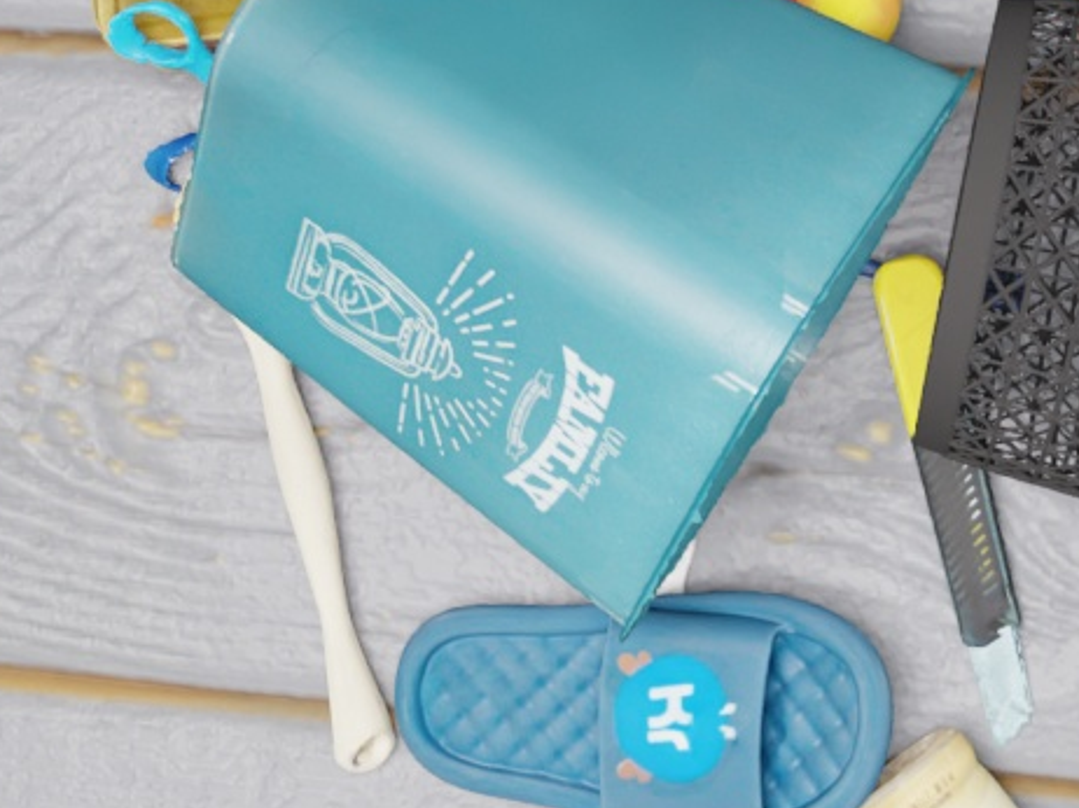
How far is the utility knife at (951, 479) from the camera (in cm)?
85.6
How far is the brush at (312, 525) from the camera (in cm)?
90.1
